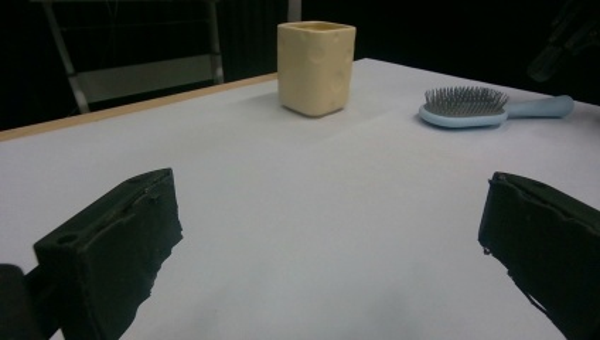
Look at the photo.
<question>For this image, determine the depth of the brush.</question>
<answer>The depth of the brush is 40.7 centimetres.</answer>
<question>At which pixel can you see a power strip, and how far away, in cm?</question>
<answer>This image doesn't seem to have a power strip in it.</answer>
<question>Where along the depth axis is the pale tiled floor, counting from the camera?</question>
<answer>I can't spot any pale tiled floor.</answer>
